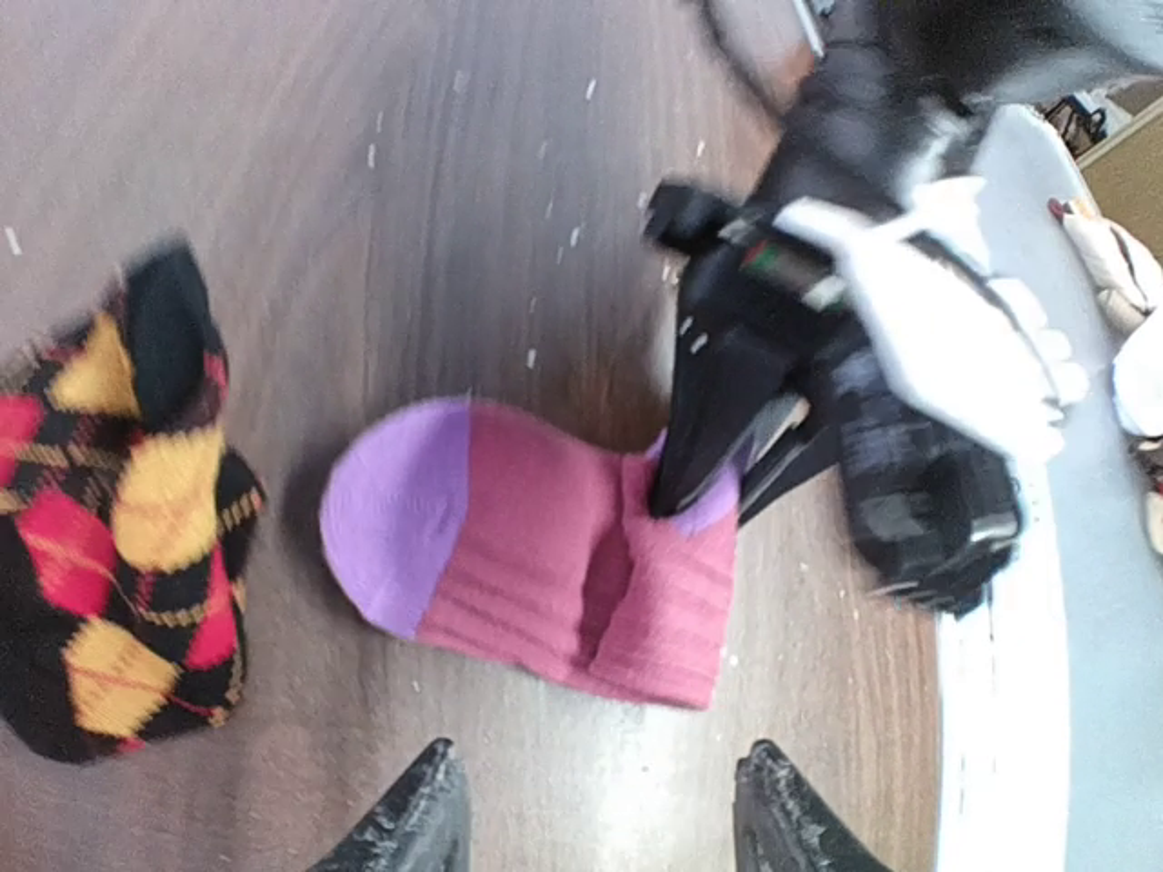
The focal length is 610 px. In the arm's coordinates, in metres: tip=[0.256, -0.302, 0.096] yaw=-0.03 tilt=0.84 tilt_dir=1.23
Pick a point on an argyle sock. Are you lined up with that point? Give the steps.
Argyle sock: at (131, 507)
Spot straight below the gripper: (507, 727)
Gap right in the image ≈ -0.098 m
Gap up in the image ≈ 0.043 m
Image right, in the arm's axes = (cos(yaw), sin(yaw)) = (cos(-0.03), sin(-0.03)) = (1.000, -0.030)
Image up, in the arm's axes = (-sin(yaw), cos(yaw)) = (0.030, 1.000)
Move = gap right × image right + gap up × image up = -0.098 × (1.000, -0.030) + 0.043 × (0.030, 1.000) = (-0.097, 0.046) m
Goal = tip + move = (0.256, -0.302) + (-0.097, 0.046) = (0.159, -0.256) m
Distance to move = √((-0.097)² + 0.046²) = 0.107 m
Lined up (within 0.02 m)? 0.107 ≥ 0.02, so no
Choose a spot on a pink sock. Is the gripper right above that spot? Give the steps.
Pink sock: at (491, 536)
Spot straight below the gripper: (507, 727)
Gap right in the image ≈ -0.009 m
Gap up in the image ≈ 0.058 m
Image right, in the arm's axes = (cos(yaw), sin(yaw)) = (cos(-0.03), sin(-0.03)) = (1.000, -0.030)
Image up, in the arm's axes = (-sin(yaw), cos(yaw)) = (0.030, 1.000)
Move = gap right × image right + gap up × image up = -0.009 × (1.000, -0.030) + 0.058 × (0.030, 1.000) = (-0.007, 0.058) m
Goal = tip + move = (0.256, -0.302) + (-0.007, 0.058) = (0.249, -0.244) m
Distance to move = √((-0.007)² + 0.058²) = 0.058 m
Lined up (within 0.02 m)? 0.058 ≥ 0.02, so no
